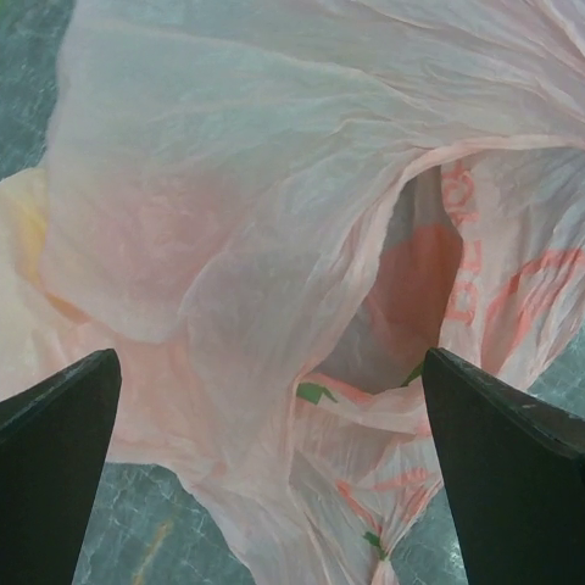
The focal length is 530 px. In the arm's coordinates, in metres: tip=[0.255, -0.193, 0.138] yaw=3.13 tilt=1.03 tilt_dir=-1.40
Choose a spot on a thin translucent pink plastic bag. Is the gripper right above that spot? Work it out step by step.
Thin translucent pink plastic bag: at (210, 243)
Going straight down, the gripper lands at: (294, 359)
Offset right in the picture ≈ -0.027 m
Offset up in the picture ≈ 0.040 m
Picture right, in the arm's axes = (cos(yaw), sin(yaw)) = (cos(3.13), sin(3.13)) = (-1.000, 0.012)
Picture up, in the arm's axes = (-sin(yaw), cos(yaw)) = (-0.012, -1.000)
Move = offset right × picture right + offset up × picture up = -0.027 × (-1.000, 0.012) + 0.040 × (-0.012, -1.000) = (0.027, -0.040) m
Goal = tip + move = (0.255, -0.193) + (0.027, -0.040) = (0.282, -0.233) m
Distance to move = √(0.027² + (-0.040)²) = 0.048 m
Lined up (within 0.02 m)? 0.048 ≥ 0.02, so no
